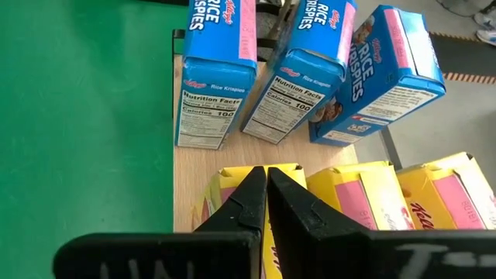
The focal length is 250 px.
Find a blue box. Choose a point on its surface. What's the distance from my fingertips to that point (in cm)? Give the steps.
Where the fingertips would meet: pixel (271, 181), depth ≈ 10.9 cm
Blue box: pixel (219, 57), depth ≈ 13.0 cm
Forward = object depth - fingertip depth = 13.0 - 10.9 = 2.1 cm
Right of the fingertips ≈ -2.5 cm
Down from the fingertips ≈ -6.0 cm
Total distance = sqrt(forward^2 + right^2 + down^2) = sqrt(2.1^2 + (-2.5)^2 + (-6.0)^2) = 6.8 cm
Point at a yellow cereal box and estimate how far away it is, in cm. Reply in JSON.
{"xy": [448, 194], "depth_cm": 13.7}
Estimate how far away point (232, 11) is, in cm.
14.1
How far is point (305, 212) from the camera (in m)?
0.067
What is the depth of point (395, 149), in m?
1.567
